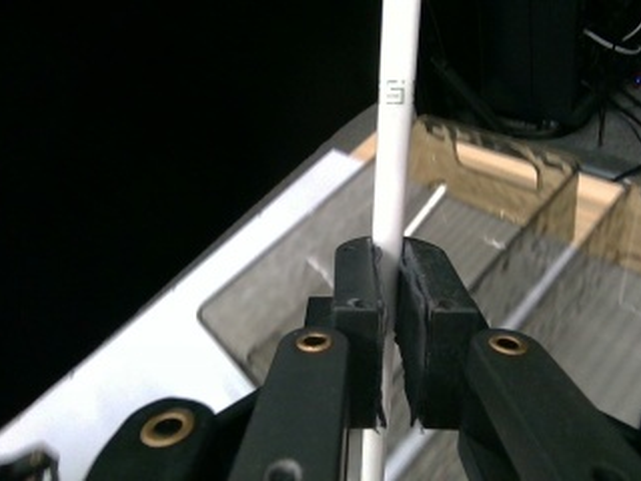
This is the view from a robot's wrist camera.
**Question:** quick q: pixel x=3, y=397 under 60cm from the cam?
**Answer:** No

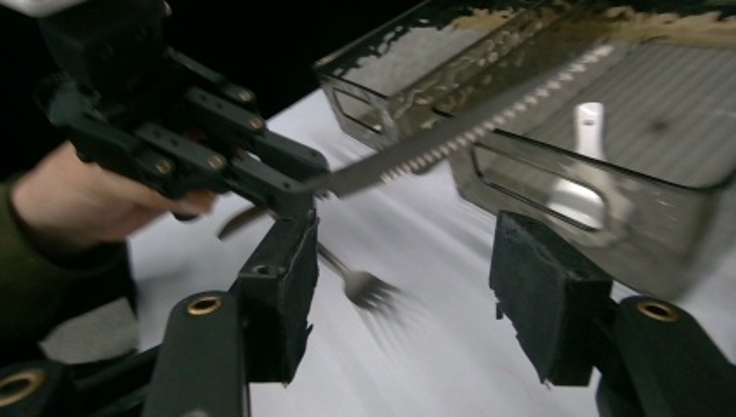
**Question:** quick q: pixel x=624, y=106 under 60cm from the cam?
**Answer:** Yes

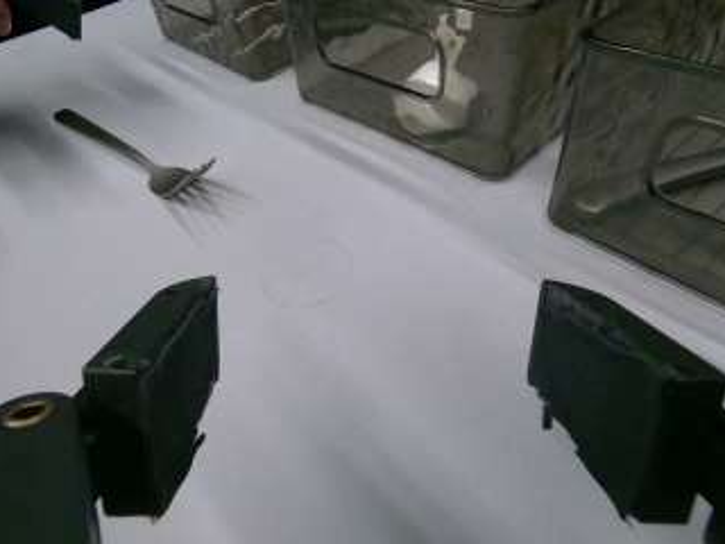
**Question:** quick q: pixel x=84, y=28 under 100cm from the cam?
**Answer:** Yes

